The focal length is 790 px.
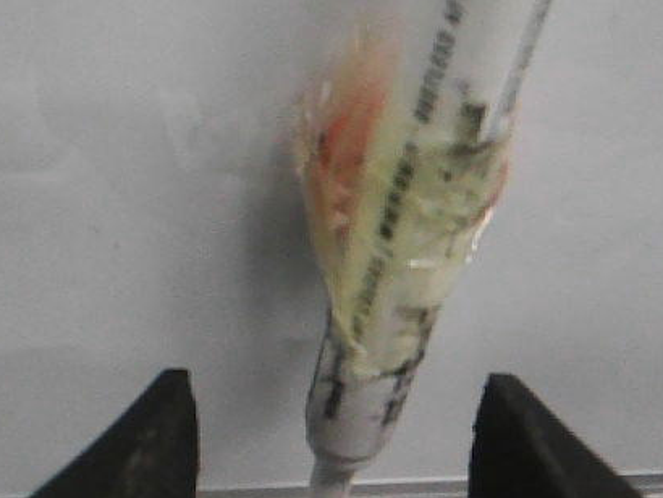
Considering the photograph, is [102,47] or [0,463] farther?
[0,463]

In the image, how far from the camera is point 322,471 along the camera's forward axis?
0.583 ft

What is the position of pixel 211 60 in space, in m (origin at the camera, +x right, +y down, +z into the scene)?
(-0.019, -0.030, 0.124)

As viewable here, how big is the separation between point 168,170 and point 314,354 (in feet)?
0.175

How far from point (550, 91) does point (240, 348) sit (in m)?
0.079

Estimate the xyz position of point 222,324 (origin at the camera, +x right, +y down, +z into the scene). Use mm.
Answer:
(-22, 15, 160)

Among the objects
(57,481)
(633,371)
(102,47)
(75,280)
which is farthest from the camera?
(633,371)

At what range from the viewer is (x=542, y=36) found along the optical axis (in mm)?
126

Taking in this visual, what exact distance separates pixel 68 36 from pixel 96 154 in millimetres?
21

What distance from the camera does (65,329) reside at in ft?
0.519

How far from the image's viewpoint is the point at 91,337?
0.160m

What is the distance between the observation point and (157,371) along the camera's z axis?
16.8 centimetres

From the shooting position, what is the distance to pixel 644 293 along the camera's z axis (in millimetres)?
165

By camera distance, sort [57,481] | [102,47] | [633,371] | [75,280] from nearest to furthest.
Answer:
[57,481], [102,47], [75,280], [633,371]

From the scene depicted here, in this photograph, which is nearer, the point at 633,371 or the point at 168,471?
the point at 168,471

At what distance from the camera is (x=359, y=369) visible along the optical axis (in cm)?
14.3

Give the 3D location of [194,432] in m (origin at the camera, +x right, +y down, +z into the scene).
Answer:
(-0.018, 0.024, 0.108)

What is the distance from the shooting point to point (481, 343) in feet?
0.559

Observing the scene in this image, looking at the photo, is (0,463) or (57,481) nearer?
(57,481)

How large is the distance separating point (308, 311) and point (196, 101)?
5.1cm

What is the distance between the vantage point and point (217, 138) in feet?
0.436

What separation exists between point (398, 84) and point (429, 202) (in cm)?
1.9

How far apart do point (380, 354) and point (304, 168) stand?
3.5 cm
